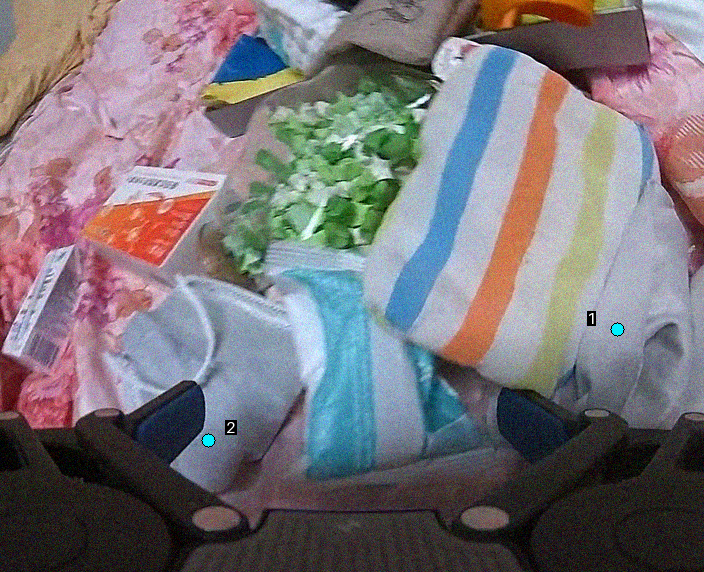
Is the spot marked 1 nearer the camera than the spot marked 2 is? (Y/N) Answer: Y.
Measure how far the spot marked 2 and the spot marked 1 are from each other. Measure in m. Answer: 0.156 metres.
